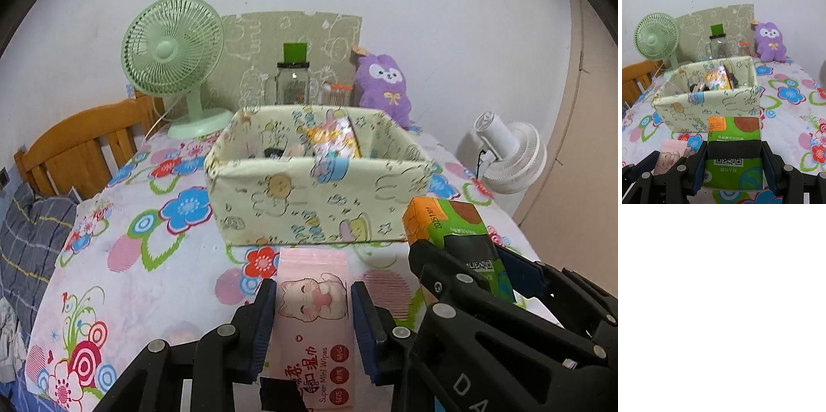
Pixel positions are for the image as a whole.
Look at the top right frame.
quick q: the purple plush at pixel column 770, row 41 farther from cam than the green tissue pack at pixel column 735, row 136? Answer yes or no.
Yes.
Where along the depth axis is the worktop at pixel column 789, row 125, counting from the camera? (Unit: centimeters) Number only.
22
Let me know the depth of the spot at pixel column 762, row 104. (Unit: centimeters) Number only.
29
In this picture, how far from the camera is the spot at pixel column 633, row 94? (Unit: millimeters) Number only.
814
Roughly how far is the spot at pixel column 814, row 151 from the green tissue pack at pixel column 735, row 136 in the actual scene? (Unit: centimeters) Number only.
17
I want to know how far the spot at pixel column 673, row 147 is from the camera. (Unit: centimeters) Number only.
14
